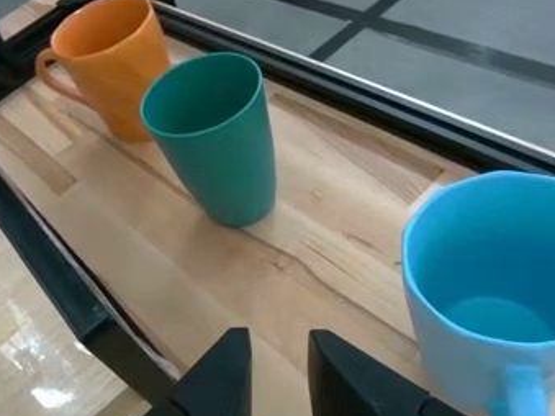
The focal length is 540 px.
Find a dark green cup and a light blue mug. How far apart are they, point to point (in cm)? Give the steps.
Dark green cup: pixel (210, 131), depth ≈ 30.3 cm
Light blue mug: pixel (519, 295), depth ≈ 28.1 cm
Gap across the image ≈ 18.8 cm
Depth gap = 30.3 - 28.1 = 2.2 cm
Distance = √(gap across the image² + depth gap²) = √(18.8² + 2.2²) = 18.9 cm
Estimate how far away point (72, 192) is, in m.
0.46
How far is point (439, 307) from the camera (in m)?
0.29
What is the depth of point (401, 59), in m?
1.77
